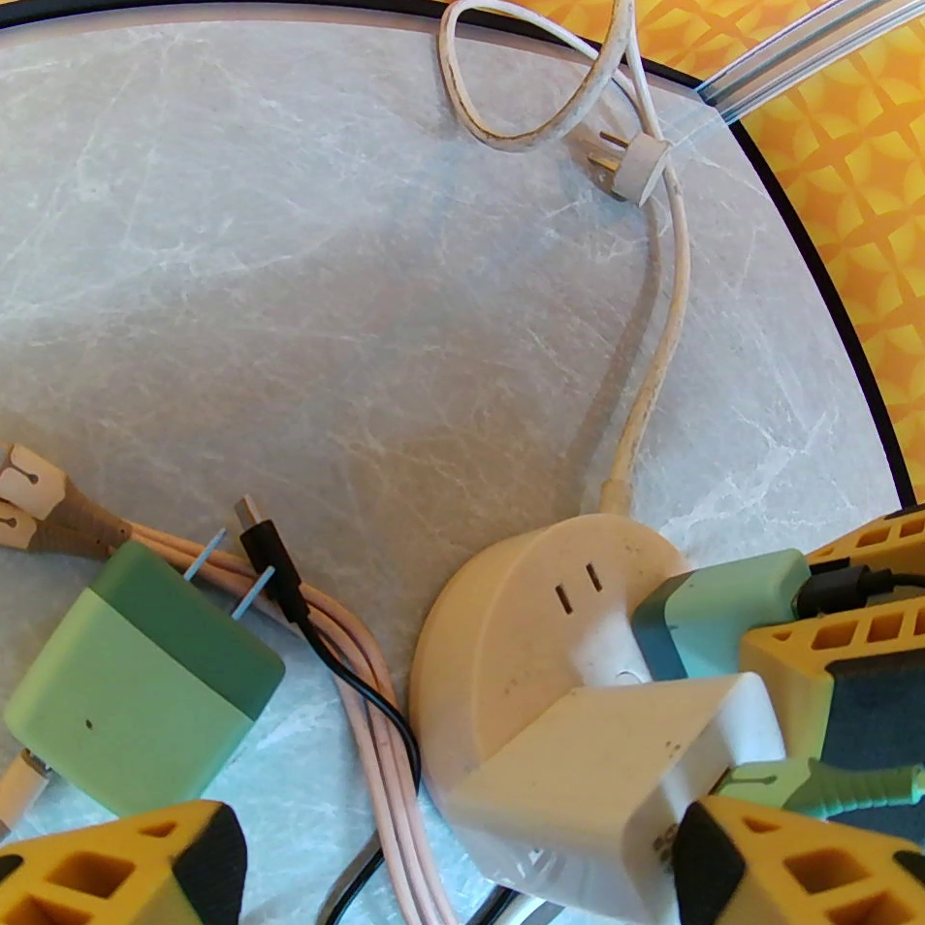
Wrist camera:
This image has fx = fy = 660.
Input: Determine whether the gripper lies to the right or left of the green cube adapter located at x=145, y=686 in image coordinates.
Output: right
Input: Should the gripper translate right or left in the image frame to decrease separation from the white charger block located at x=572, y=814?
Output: right
